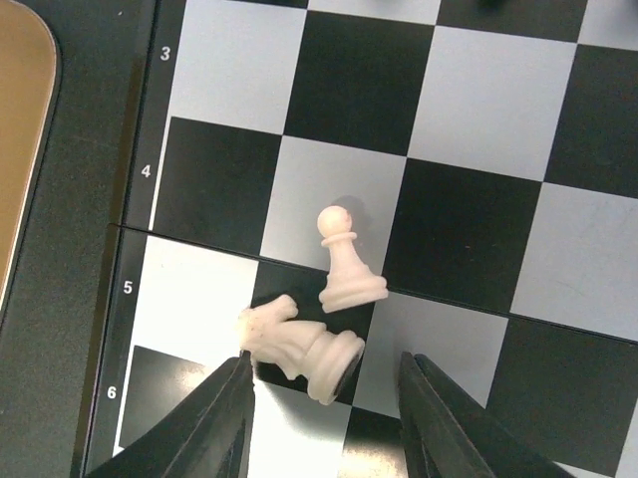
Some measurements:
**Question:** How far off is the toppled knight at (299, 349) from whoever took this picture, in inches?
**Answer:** 3.5 inches

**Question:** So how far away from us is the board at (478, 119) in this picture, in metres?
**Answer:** 0.091 metres

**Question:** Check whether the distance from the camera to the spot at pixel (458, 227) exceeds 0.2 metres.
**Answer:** no

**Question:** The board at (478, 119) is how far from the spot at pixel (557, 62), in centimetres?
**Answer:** 2.1 centimetres

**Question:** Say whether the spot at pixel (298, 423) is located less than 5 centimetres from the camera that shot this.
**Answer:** no

